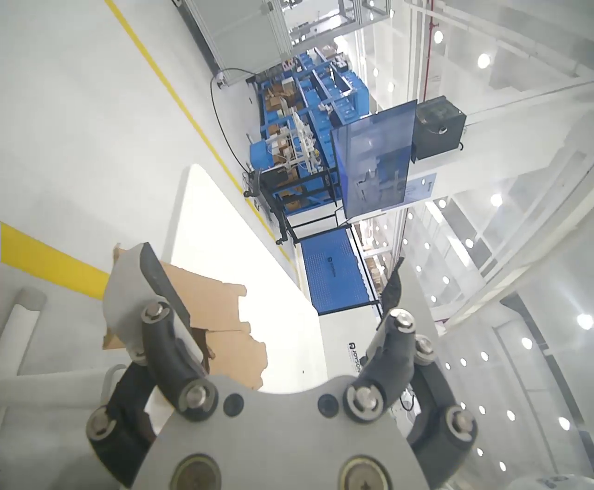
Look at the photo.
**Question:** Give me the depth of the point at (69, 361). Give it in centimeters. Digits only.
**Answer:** 55.3

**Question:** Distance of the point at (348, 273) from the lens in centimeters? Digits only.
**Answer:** 383.6

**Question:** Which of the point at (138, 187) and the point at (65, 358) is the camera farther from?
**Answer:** point at (138, 187)

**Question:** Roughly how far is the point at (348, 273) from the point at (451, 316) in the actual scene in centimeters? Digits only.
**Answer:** 353.7

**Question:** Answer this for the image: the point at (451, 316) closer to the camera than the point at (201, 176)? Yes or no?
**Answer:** No

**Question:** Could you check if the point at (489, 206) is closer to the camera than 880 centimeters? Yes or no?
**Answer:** Yes

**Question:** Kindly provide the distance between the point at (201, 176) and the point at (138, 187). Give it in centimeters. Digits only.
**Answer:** 89.2

